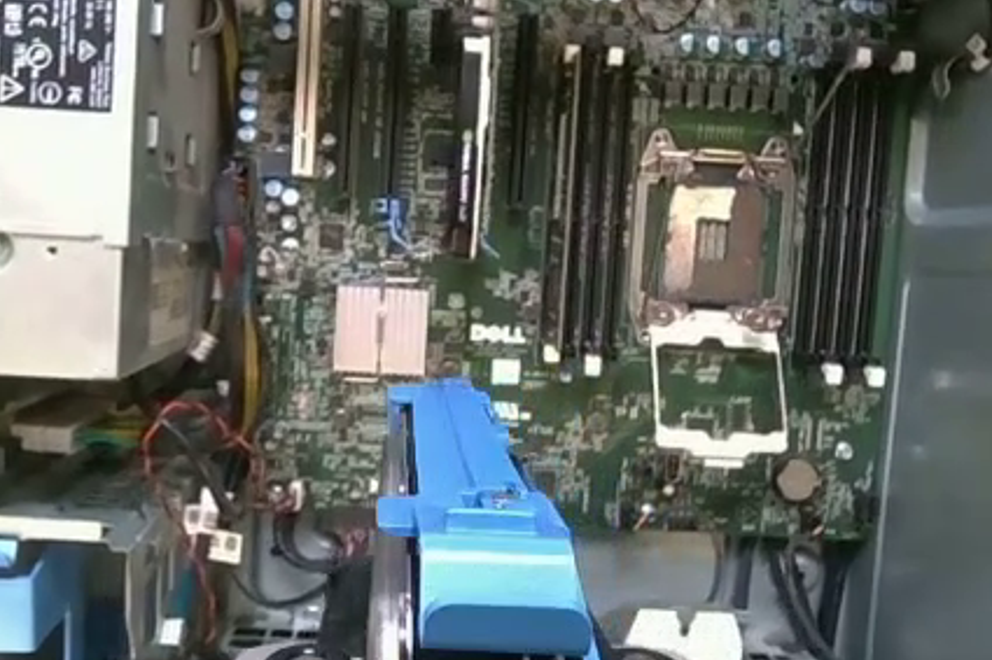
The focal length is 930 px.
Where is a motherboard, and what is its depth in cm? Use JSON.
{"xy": [577, 166], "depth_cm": 44.1}
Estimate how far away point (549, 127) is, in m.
0.443
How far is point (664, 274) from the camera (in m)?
0.447
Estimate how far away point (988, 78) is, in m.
0.396
